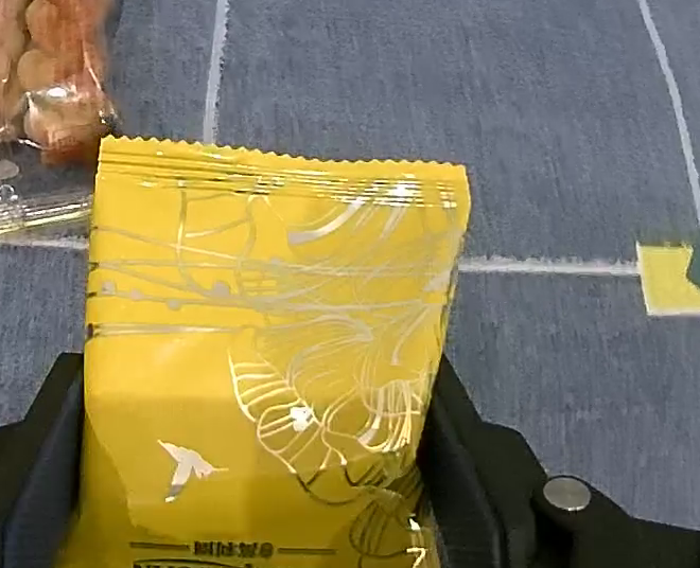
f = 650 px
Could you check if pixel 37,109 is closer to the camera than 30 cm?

Yes.

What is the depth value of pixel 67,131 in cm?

12.3

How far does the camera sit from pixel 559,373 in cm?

13.9

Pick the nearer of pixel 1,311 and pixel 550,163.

pixel 1,311

